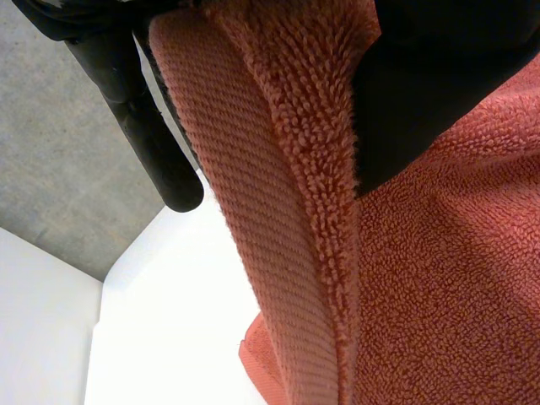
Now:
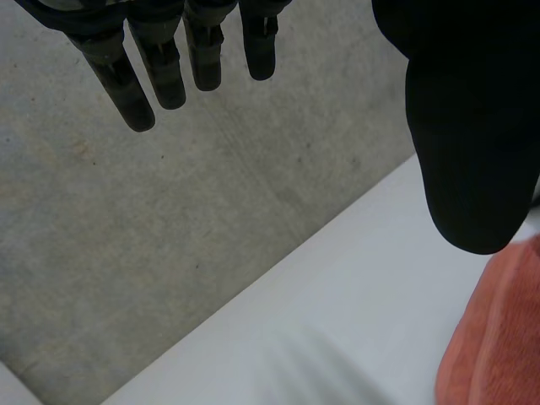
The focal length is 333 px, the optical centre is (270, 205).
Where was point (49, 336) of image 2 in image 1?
[48, 204]
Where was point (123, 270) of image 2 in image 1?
[102, 126]
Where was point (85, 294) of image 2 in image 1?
[70, 158]
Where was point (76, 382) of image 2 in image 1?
[91, 241]
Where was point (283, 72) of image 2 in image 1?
out of view
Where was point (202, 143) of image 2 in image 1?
out of view
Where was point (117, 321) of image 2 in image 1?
[112, 180]
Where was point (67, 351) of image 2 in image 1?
[71, 215]
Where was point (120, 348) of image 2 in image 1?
[123, 205]
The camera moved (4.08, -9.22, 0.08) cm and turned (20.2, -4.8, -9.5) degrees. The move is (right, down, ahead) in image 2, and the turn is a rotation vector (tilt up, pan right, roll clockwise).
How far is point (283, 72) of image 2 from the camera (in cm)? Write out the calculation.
Same point in image 1: out of view, so can't triangulate
Estimated depth ≈ 71.5 cm
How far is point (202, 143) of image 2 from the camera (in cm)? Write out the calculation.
Same point in image 1: out of view, so can't triangulate
Estimated depth ≈ 67.0 cm
